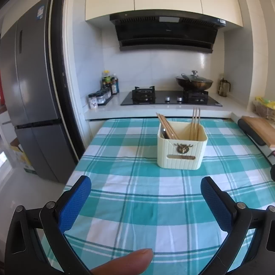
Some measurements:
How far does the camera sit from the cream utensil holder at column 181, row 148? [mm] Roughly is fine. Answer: 385 mm.
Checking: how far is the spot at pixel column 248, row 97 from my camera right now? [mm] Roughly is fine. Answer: 719 mm.
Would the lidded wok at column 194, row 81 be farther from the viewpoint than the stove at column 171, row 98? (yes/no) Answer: No.
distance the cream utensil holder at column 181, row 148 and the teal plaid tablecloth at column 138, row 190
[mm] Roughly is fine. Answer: 188 mm.
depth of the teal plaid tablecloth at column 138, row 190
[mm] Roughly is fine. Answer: 381 mm.
